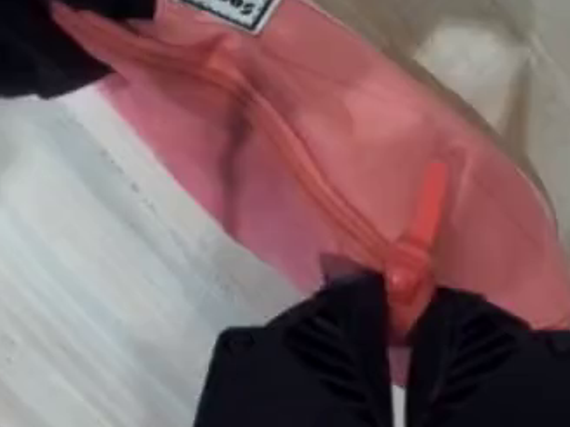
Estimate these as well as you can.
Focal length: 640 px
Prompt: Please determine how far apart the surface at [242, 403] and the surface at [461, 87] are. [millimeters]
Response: 164mm

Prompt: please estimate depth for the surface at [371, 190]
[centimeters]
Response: 19.3cm

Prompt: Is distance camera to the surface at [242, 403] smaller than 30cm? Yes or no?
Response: yes

